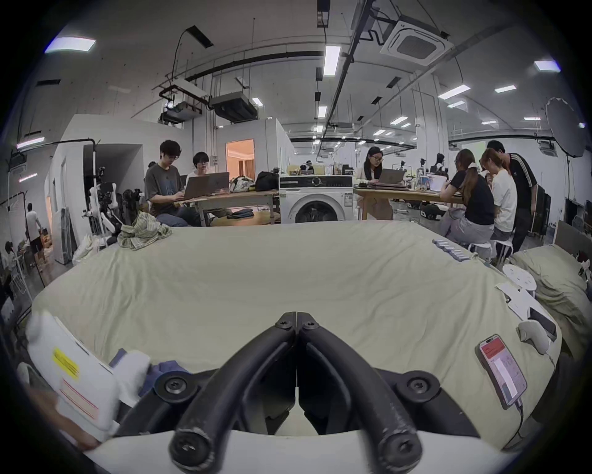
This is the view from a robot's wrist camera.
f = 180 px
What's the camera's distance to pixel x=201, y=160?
6.2 feet.
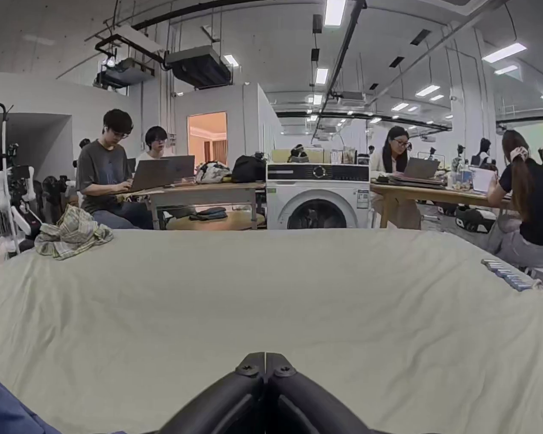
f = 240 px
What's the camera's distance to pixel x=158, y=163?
4.9 feet.
